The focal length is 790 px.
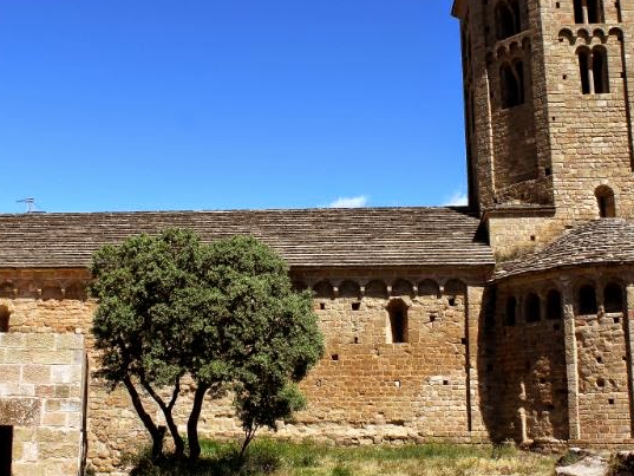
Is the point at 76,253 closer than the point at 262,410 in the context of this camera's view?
No

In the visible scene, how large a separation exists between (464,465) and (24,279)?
15.1m

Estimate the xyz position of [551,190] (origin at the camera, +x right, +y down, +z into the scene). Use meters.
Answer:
(7.63, -1.53, 25.55)

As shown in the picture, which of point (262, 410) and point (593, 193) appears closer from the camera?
point (262, 410)

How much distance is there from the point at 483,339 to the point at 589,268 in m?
4.07

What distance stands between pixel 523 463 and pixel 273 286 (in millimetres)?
7561

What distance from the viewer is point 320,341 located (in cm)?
1968

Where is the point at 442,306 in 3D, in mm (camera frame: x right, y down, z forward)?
(3915, 2143, 24676)

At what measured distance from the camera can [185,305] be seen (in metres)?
18.0

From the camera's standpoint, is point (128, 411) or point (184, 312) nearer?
point (184, 312)

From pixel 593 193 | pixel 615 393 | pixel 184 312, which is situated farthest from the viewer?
pixel 593 193

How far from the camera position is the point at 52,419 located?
11762 mm

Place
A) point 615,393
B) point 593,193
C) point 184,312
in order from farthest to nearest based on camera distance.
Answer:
point 593,193 > point 615,393 > point 184,312

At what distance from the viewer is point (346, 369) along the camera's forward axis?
24487 millimetres

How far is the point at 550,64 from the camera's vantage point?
1036 inches

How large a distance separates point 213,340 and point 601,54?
16962mm

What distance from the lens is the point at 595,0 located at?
88.4ft

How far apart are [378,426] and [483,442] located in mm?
3143

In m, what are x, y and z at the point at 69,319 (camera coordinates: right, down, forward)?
(-7.93, 2.61, 25.48)

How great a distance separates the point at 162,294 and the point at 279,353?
3.06 m

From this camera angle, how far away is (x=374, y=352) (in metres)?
24.5

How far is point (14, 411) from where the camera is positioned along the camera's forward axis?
11693mm

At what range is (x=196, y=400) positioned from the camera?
741 inches
